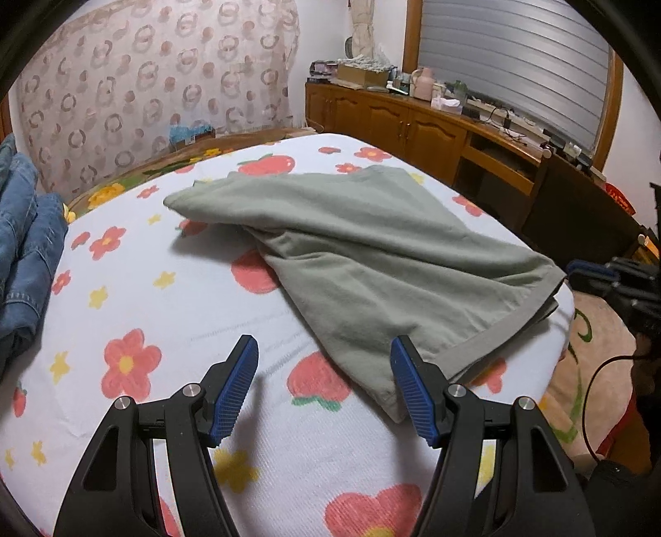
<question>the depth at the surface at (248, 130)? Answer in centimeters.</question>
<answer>175.7 centimeters</answer>
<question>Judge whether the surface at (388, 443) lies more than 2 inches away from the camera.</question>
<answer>yes</answer>
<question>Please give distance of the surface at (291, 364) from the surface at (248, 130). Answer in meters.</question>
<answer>2.132 meters</answer>
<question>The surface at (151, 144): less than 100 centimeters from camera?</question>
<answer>no</answer>
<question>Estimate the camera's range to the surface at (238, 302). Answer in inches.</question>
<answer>6.7 inches</answer>
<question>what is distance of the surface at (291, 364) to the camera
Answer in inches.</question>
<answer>5.6 inches</answer>
